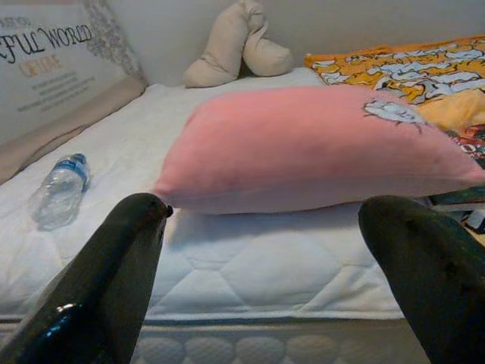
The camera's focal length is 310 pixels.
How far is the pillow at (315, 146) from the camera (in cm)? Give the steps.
Physical size ≈ 31.6 cm
Edge pixels: (165, 157), (450, 138)
Apparent size = √((450 - 165)² + (157 - 138)²) = 286 px
Distance from the camera = focal length × physical size / apparent size = 310 × 31.6 / 286 = 34.3 cm
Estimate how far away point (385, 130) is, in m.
0.321
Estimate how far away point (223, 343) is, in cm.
34.6
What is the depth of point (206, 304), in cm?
34.4
